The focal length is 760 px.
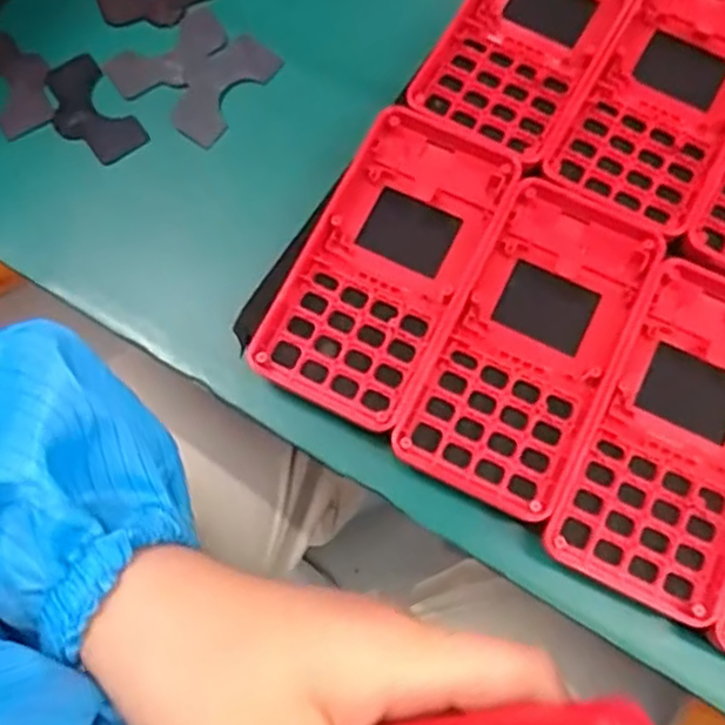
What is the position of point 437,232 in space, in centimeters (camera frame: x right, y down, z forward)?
(3.2, -5.5, 32.0)

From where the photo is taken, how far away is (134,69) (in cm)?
34.7

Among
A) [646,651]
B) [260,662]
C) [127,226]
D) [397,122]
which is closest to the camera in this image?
[260,662]

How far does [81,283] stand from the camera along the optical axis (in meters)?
0.373

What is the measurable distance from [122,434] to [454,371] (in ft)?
0.404

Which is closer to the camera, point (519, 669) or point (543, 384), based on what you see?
point (519, 669)

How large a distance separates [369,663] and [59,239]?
0.834 ft

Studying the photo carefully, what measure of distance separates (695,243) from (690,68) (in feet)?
0.309

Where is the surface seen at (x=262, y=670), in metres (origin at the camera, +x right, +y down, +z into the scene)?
(-0.025, 0.078, 0.194)

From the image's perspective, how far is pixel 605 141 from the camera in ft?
1.041

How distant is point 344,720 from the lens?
19.3 centimetres

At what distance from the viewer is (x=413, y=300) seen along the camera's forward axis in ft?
0.981

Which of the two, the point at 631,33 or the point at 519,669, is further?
the point at 631,33

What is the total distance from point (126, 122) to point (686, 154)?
242mm

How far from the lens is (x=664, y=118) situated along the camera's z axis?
1.037 feet

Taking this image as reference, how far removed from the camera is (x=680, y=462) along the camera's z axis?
278 millimetres

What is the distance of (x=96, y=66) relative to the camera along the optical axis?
1.151 feet

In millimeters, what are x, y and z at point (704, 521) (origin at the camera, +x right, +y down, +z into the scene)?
(123, 57, 275)

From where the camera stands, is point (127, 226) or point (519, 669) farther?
point (127, 226)

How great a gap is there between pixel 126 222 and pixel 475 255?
0.555 ft

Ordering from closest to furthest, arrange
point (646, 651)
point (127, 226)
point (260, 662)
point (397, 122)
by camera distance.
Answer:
point (260, 662), point (646, 651), point (397, 122), point (127, 226)

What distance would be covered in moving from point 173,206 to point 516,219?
6.30 inches

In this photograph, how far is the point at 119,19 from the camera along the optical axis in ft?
1.167
